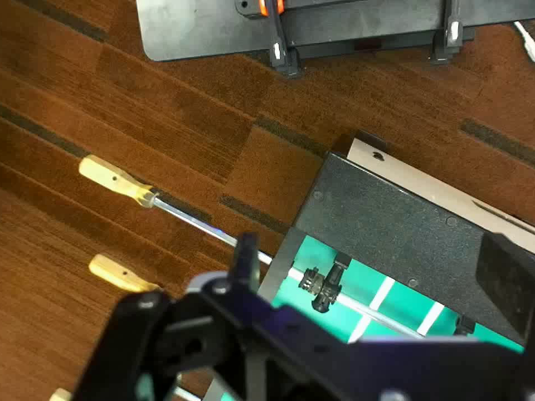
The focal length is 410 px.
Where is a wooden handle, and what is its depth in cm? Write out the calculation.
Location: (98, 170)
Opposite edges: (81, 161), (154, 199)
Span in pixels = sqrt((154 - 81)^2 + (199 - 161)^2) = 82 px
True span ≈ 13.2 cm
Depth = focal length * true span / span in pixels = 410 * 13.2 / 82 = 66.0 cm
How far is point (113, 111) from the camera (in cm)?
165.0
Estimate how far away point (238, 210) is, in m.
1.62
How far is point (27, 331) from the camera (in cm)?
204.7
